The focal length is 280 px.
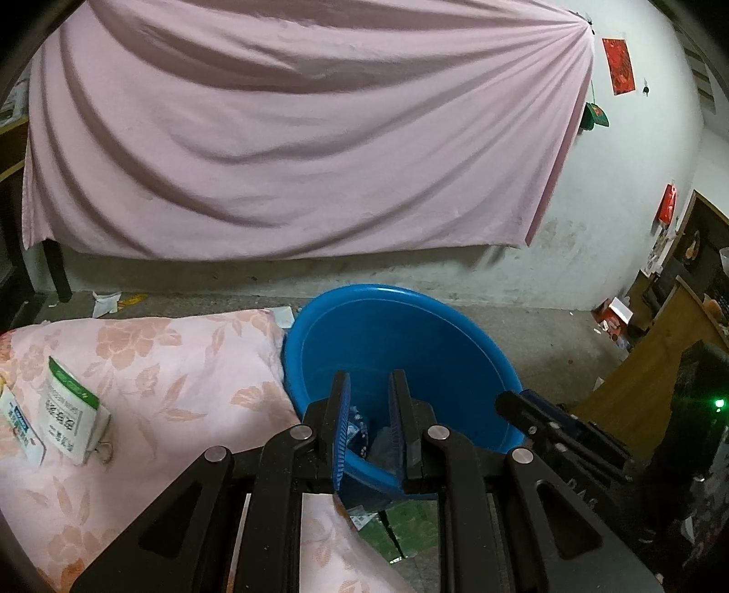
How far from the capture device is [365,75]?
51.7 cm

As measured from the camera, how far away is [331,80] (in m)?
0.507

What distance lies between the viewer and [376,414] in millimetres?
485

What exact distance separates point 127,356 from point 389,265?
0.923 m

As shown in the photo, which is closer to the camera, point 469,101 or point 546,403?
point 546,403

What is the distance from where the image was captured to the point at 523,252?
3.791 ft

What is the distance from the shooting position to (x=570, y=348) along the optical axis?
1308 mm

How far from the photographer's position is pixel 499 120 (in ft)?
2.105

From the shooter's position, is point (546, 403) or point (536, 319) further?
point (536, 319)

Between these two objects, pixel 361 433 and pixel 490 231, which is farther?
pixel 490 231

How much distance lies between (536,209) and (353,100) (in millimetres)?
754

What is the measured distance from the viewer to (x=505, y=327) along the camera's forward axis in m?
1.247

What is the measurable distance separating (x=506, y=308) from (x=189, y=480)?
1.573 metres

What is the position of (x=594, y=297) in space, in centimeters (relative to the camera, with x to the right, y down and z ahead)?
(187.1, -8.1, 172.4)

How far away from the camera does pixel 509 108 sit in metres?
0.620

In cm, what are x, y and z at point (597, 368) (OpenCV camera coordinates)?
(141.7, 37.7, 124.6)

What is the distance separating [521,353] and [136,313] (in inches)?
60.92

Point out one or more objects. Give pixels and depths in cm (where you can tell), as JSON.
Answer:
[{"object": "green-and-white paper packet", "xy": [73, 411]}, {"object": "pink floral bedding", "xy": [173, 365], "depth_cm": 15.3}]
